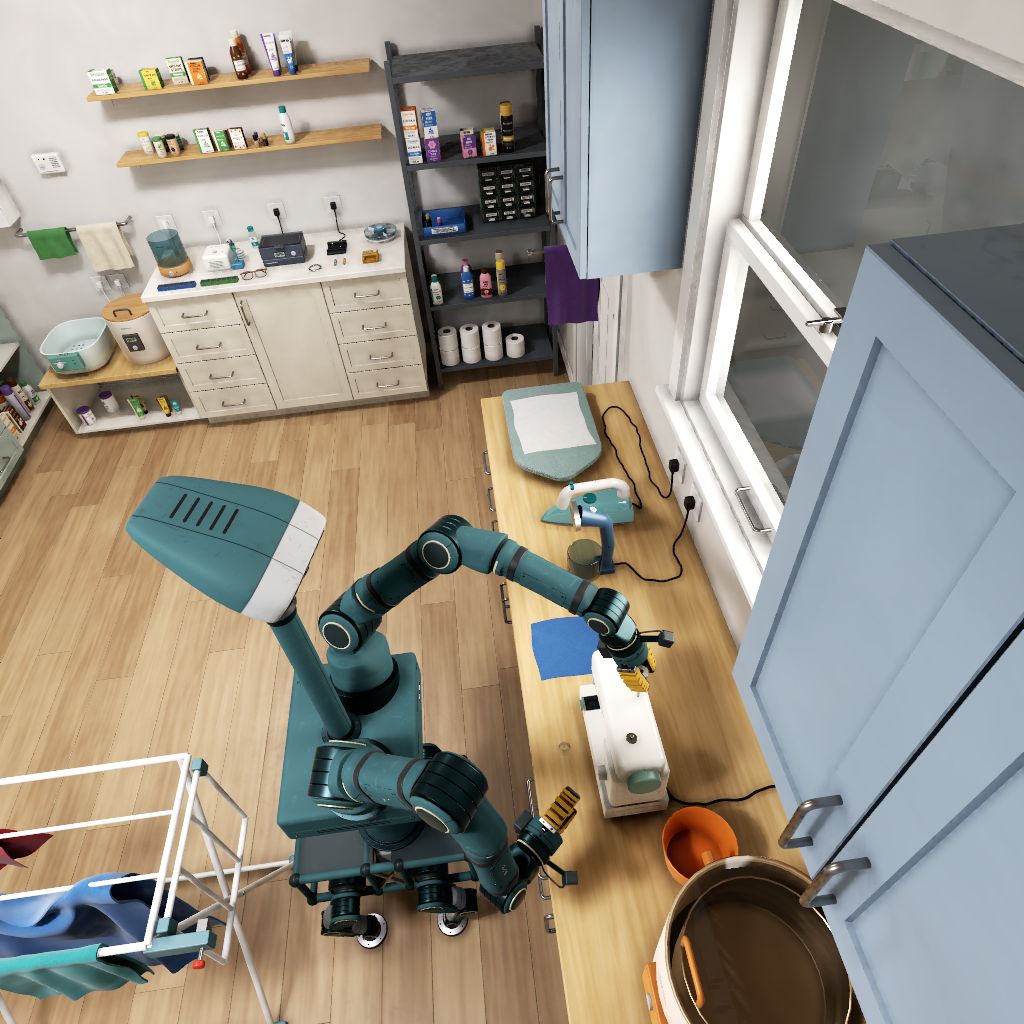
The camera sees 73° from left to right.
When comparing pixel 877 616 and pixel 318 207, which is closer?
pixel 877 616

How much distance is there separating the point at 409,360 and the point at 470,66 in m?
1.431

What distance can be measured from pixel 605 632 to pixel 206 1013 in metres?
1.854

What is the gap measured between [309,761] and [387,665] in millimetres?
262

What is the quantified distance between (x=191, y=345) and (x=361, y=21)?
1.751 meters

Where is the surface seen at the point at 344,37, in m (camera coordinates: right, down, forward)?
(-0.767, -2.172, 3.168)

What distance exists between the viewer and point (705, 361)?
189.4 centimetres

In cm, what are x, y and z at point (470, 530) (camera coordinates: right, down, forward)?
(-8.0, 3.6, 133.6)

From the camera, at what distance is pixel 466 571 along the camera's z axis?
3.173m

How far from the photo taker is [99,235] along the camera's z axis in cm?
356.2

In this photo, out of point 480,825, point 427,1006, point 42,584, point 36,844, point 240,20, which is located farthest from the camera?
point 42,584

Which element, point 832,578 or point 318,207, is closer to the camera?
point 832,578

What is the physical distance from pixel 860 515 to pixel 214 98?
12.246ft

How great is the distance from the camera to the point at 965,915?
1.742ft

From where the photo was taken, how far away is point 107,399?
402.8 centimetres

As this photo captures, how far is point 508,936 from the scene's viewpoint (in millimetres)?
2151

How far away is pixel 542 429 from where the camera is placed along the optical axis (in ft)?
7.831

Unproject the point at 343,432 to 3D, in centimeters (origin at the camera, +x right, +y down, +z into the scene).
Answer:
(-95.8, -45.2, 393.5)

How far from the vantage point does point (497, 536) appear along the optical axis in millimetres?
1311

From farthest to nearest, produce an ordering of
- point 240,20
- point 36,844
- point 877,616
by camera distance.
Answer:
point 240,20
point 36,844
point 877,616

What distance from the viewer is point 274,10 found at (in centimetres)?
306.8

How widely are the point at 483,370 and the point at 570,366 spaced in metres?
0.551
